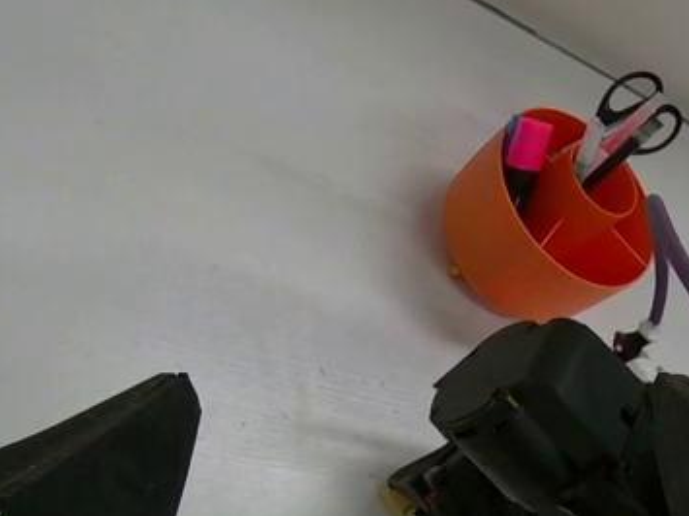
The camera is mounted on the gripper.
Input: Report the depth value at the orange organiser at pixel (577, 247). (in cm) No need to be exact.
Output: 56 centimeters
Input: Determine the left-right offset of the orange organiser from the fingertips. (in cm) No need to be exact.
Output: 10 centimeters right
